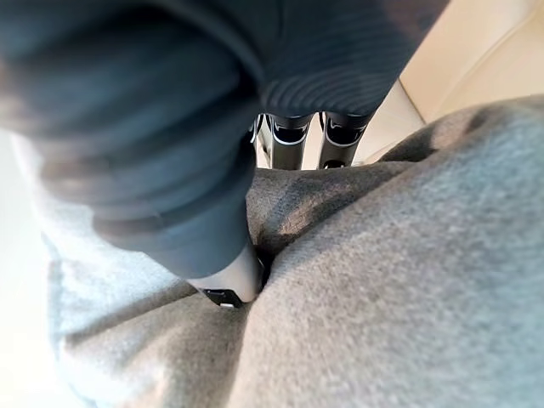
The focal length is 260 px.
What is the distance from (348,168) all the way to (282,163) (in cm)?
6.1

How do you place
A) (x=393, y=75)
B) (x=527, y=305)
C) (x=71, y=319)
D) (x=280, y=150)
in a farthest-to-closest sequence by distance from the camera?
(x=280, y=150) → (x=71, y=319) → (x=393, y=75) → (x=527, y=305)

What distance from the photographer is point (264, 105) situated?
0.08m

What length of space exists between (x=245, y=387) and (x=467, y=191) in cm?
8.5

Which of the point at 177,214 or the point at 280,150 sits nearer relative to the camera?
the point at 177,214

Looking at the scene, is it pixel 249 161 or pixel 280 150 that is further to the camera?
pixel 280 150

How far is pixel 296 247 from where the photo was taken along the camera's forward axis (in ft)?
0.30

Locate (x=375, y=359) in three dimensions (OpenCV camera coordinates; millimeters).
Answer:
(27, 36, 64)

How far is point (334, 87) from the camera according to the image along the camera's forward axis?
0.07 metres

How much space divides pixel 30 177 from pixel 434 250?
0.10 metres

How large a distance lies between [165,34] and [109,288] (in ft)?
0.33

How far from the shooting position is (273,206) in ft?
0.35

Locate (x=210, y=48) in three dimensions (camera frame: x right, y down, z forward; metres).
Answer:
(-0.010, -0.029, 0.044)

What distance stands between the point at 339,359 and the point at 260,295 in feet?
0.11

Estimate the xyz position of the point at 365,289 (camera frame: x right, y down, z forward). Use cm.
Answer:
(2.9, 2.1, 7.4)

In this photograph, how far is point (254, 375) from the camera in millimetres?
78

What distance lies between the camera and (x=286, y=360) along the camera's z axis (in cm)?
7.5

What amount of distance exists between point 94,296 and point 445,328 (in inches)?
4.79

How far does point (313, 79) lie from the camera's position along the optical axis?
0.227 feet

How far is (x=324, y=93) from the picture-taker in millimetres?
77

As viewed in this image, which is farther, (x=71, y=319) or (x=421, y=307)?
(x=71, y=319)

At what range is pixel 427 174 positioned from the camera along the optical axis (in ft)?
0.25

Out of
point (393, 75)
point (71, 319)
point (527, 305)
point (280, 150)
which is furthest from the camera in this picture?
point (280, 150)
